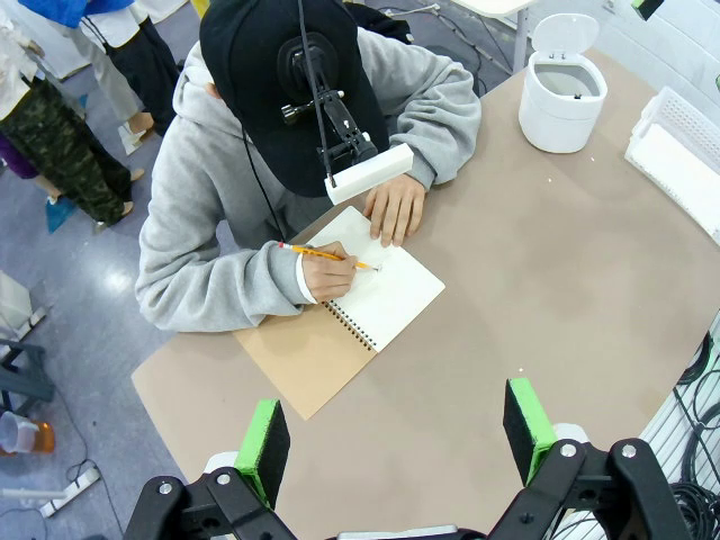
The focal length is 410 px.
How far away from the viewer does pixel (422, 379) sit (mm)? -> 543 mm
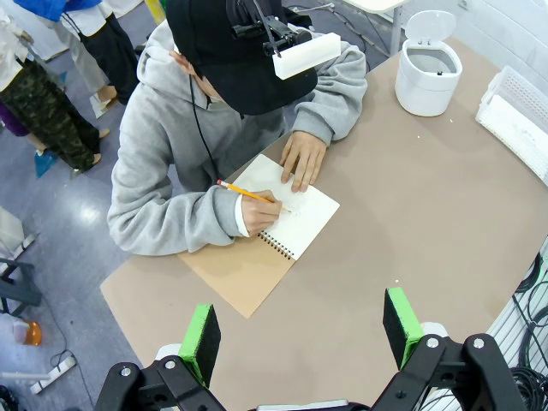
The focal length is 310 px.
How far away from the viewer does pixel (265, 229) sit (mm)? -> 598 mm
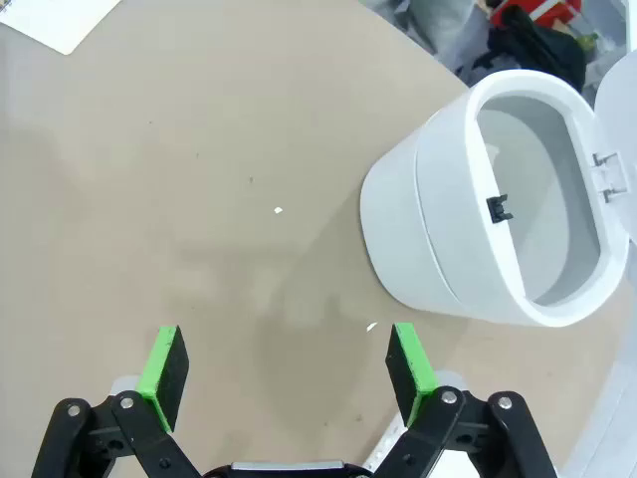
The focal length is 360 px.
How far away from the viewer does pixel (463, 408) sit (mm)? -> 91 mm
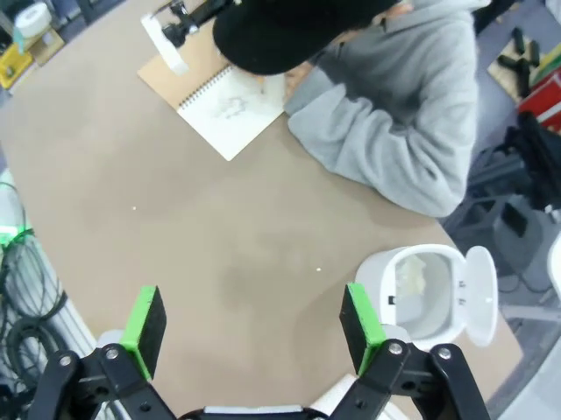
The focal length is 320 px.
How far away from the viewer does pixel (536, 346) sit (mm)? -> 1321 mm
